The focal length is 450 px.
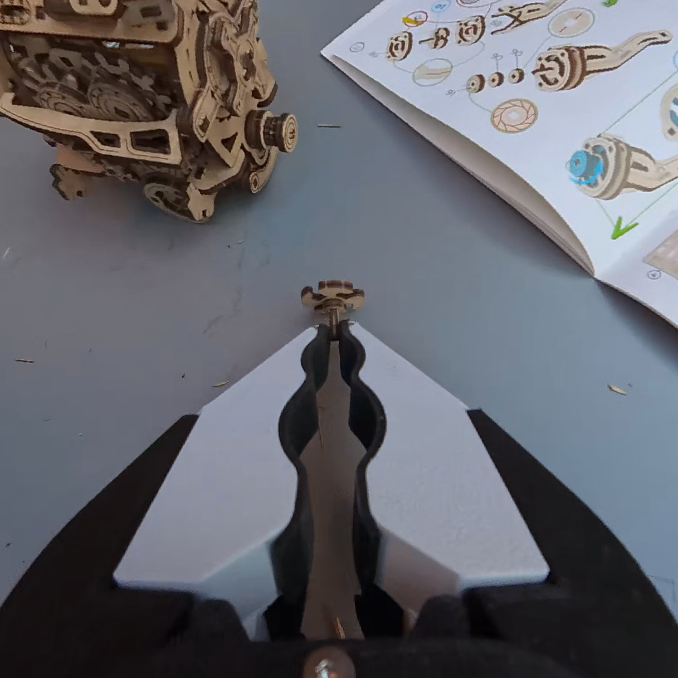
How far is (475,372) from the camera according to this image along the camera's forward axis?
15.0 centimetres

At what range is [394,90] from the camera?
0.18 m

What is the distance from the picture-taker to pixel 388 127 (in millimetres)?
189

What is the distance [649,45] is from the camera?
0.15m

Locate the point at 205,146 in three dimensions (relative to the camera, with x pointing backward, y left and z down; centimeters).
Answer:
(-15.1, 4.4, -6.2)

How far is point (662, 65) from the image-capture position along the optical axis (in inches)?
5.99

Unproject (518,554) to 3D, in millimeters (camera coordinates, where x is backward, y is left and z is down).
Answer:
(-66, -27, 33)

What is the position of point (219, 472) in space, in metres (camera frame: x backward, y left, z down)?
(-0.080, 0.022, 0.025)

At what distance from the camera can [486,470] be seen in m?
0.08

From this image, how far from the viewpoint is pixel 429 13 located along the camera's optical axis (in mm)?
197

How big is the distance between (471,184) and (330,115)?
0.227 ft

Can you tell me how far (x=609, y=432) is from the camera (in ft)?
0.45

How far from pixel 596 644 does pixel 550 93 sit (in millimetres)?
164

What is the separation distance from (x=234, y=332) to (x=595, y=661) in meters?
0.14

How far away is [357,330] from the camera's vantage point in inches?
5.03
